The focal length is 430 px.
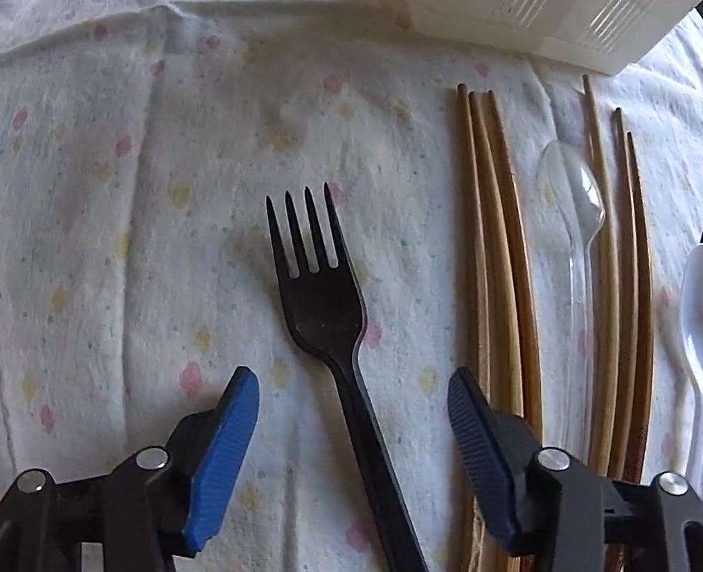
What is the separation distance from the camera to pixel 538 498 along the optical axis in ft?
0.23

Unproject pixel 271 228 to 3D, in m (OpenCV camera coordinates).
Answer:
(-0.027, -0.019, 0.139)

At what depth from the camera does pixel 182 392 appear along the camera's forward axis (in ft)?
0.41

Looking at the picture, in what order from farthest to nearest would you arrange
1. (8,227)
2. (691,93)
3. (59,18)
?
(691,93) > (59,18) > (8,227)

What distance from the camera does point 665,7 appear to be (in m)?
0.13

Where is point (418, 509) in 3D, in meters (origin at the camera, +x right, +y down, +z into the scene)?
(0.022, 0.075, 0.128)

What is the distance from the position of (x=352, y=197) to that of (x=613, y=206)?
0.396 ft

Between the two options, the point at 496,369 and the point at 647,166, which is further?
the point at 647,166

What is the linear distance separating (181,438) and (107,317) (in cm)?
6.5

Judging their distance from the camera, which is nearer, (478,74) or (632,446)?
(632,446)

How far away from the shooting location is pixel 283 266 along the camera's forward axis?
0.14m

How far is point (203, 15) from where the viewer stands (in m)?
0.16

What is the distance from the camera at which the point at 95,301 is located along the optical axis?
0.13 m

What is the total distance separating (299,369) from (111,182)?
9.6 cm

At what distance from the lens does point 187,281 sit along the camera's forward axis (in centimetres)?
13.3

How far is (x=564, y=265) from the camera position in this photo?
15.5cm

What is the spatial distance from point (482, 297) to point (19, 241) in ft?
0.57

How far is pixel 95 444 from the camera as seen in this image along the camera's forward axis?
0.12 meters

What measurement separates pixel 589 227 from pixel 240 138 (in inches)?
5.73

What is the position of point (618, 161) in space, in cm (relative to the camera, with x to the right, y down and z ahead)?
(13.0, -6.0, 17.3)

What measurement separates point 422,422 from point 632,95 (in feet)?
0.70

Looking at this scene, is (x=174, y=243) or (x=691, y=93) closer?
(x=174, y=243)

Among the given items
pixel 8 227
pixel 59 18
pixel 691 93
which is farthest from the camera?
pixel 691 93
